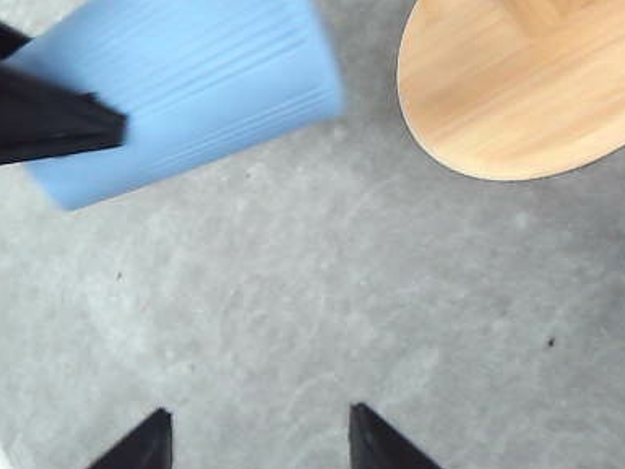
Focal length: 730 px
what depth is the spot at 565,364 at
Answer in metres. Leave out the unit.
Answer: 0.292
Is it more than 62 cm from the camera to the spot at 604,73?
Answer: Nope
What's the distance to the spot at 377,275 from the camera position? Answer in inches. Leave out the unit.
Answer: 14.3
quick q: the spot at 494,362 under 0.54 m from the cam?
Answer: Yep
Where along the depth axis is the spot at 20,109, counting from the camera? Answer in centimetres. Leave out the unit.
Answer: 21.5
